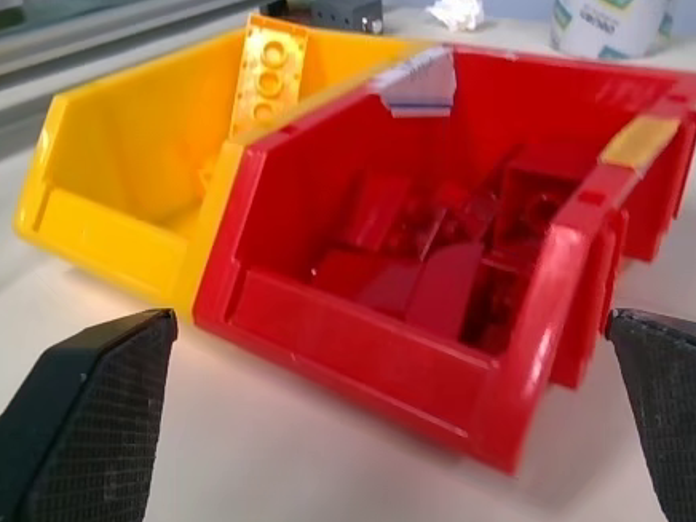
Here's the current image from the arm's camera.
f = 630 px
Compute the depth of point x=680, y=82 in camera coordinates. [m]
Somewhere near 0.250 meters.
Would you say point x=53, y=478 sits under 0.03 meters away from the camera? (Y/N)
N
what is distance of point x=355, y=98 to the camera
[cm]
Around 25.2 centimeters.
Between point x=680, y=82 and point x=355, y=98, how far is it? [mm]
Just about 126 millimeters.
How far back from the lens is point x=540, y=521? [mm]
Roughly 170 millimeters.
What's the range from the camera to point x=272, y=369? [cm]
Looks like 23.0 centimeters.
